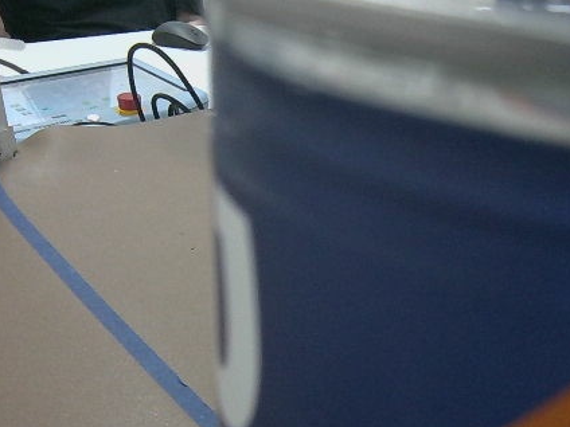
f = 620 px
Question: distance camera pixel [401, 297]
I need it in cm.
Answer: 13.8 cm

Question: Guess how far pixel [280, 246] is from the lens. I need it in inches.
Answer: 6.5 in

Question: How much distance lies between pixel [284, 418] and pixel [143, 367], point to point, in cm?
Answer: 17.8 cm

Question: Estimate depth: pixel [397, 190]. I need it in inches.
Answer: 5.9 in

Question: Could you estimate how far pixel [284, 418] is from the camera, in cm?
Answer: 15.2 cm

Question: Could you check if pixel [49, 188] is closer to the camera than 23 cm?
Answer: no

